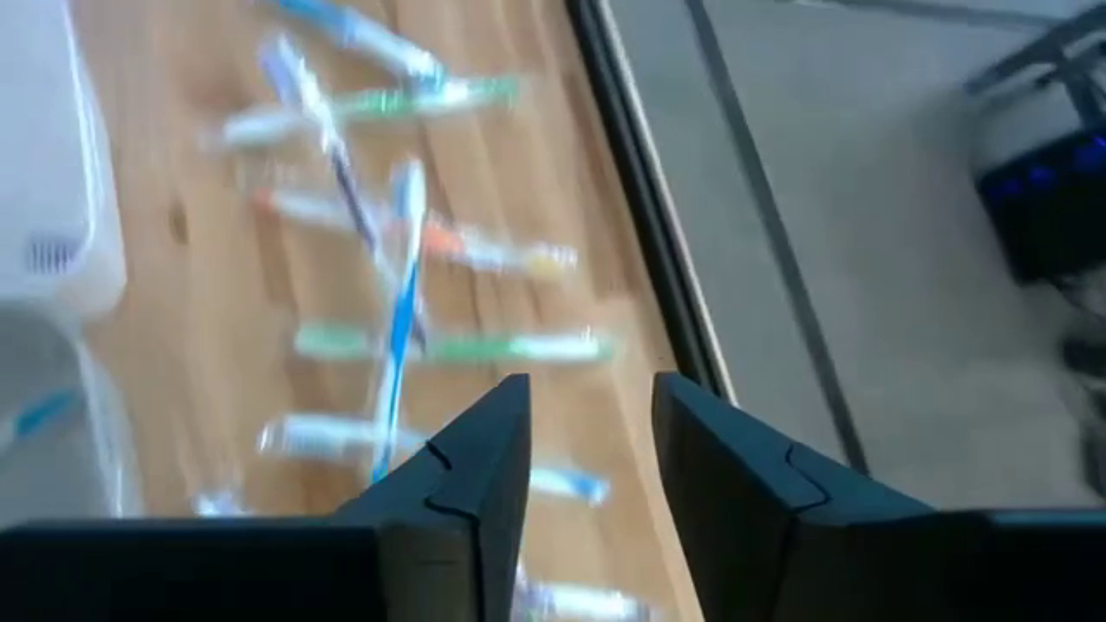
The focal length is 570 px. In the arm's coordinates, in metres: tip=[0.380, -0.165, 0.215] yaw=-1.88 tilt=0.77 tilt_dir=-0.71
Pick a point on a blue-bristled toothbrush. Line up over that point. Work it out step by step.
Blue-bristled toothbrush: at (412, 190)
Spot straight below the gripper: (425, 469)
Offset right in the picture ~ -0.024 m
Offset up in the picture ~ 0.145 m
Picture right, in the arm's axes = (cos(yaw), sin(yaw)) = (cos(-1.88), sin(-1.88)) = (-0.304, -0.953)
Picture up, in the arm's axes = (-sin(yaw), cos(yaw)) = (0.953, -0.304)
Move = offset right * picture right + offset up * picture up = -0.024 * (-0.304, -0.953) + 0.145 * (0.953, -0.304) = (0.145, -0.021) m
New position = tip + move = (0.380, -0.165) + (0.145, -0.021) = (0.525, -0.186) m
Distance to move = sqrt(0.145**2 + (-0.021)**2) = 0.147 m
Lined up to begin with (within 0.02 m)? 0.147 >= 0.02, so no
